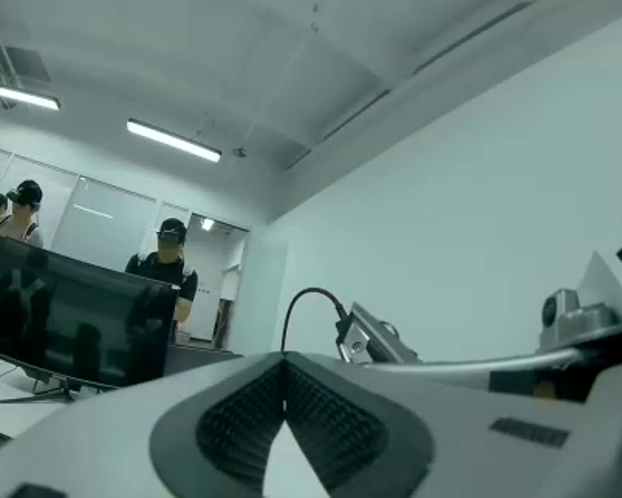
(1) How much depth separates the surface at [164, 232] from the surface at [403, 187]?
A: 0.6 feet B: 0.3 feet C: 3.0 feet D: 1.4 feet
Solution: D
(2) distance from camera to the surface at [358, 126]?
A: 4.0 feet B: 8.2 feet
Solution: B
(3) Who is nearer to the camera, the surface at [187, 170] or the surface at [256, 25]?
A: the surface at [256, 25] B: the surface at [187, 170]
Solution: A
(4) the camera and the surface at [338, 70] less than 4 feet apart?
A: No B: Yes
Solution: A
